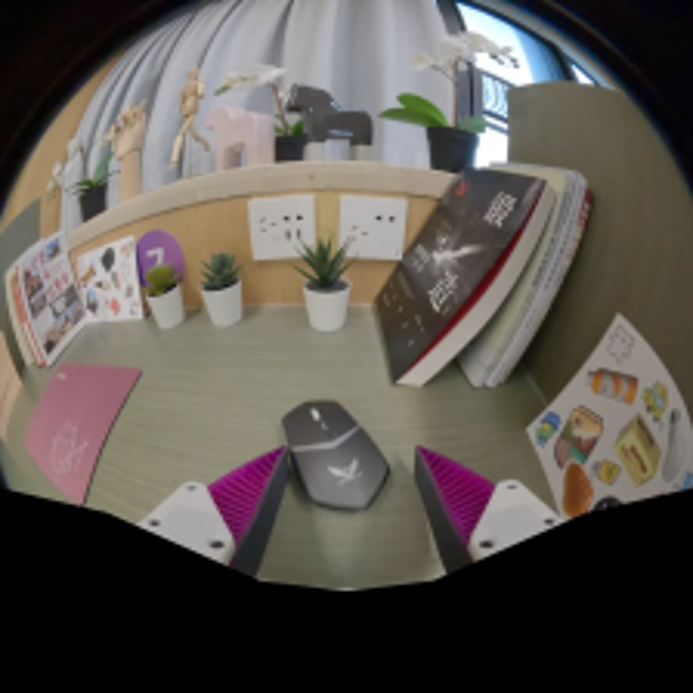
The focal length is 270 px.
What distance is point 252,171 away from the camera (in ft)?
0.94

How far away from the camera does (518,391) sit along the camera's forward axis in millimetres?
263

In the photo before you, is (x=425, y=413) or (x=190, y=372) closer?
(x=425, y=413)

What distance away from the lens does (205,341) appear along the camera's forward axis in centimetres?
32.6

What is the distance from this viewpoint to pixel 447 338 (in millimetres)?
233

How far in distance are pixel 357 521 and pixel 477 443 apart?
126 millimetres

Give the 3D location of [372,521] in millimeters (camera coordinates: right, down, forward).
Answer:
(18, 123, 160)

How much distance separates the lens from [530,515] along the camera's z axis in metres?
0.07

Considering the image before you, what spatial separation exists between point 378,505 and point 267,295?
0.33 meters

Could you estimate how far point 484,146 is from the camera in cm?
66.5

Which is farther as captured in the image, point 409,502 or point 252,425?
point 252,425

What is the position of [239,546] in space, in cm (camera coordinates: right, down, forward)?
(-3.5, 6.6, 6.5)

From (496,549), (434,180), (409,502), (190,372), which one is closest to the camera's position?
(496,549)

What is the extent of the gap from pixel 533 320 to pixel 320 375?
229 millimetres

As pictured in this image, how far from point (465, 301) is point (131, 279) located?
1.631ft

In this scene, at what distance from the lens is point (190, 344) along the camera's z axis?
320 mm

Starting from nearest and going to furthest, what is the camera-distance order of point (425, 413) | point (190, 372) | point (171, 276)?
point (425, 413), point (190, 372), point (171, 276)

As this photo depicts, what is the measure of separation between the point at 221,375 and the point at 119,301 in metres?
0.32

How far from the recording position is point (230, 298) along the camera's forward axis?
0.34 m

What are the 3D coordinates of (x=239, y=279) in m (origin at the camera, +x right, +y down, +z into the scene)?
(-0.148, -0.091, 0.347)

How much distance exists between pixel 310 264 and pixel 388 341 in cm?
13.2

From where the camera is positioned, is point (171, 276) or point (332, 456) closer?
point (332, 456)

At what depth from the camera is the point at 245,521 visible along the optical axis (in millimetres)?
81
